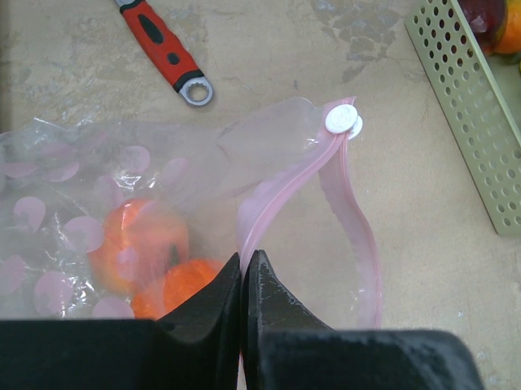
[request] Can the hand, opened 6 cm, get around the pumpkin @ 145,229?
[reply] no
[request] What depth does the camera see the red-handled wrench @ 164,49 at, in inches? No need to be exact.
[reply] 14
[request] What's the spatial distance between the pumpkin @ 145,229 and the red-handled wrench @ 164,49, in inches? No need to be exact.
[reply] 7
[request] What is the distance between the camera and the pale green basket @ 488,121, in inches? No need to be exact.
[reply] 13
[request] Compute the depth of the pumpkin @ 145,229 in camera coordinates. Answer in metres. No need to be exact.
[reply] 0.28
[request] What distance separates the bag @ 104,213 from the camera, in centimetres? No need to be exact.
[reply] 30
